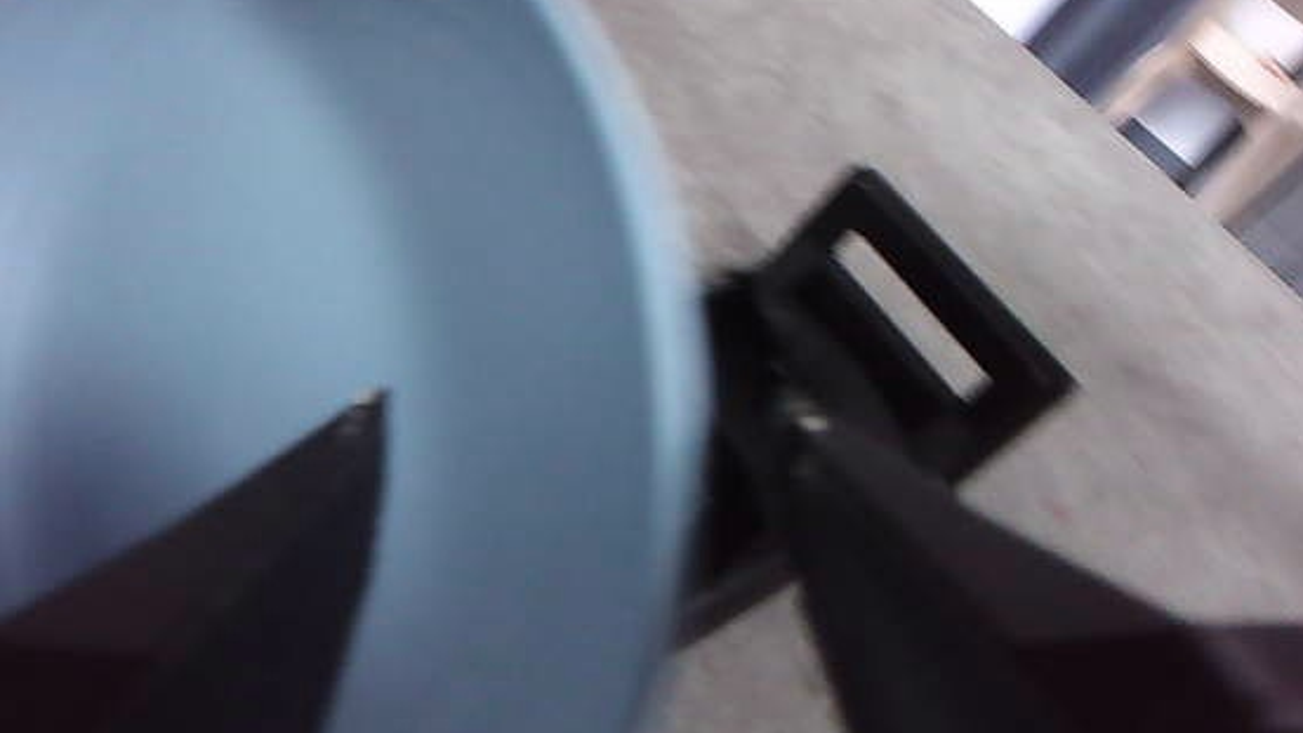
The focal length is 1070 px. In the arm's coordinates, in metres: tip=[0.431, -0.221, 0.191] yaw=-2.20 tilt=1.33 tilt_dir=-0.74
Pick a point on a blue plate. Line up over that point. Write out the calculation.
Blue plate: at (236, 284)
Going straight down, the gripper lands at: (426, 666)
Gap right in the picture: about -0.047 m
Gap up in the picture: about 0.072 m
Picture right, in the arm's axes = (cos(yaw), sin(yaw)) = (cos(-2.20), sin(-2.20)) = (-0.589, -0.808)
Picture up, in the arm's axes = (-sin(yaw), cos(yaw)) = (0.808, -0.589)
Move = gap right * picture right + gap up * picture up = -0.047 * (-0.589, -0.808) + 0.072 * (0.808, -0.589) = (0.086, -0.004) m
New position = tip + move = (0.431, -0.221) + (0.086, -0.004) = (0.517, -0.225) m
Length of the move = sqrt(0.086^2 + (-0.004)^2) = 0.086 m
Lined up to begin with (within 0.02 m)? 0.086 >= 0.02, so no
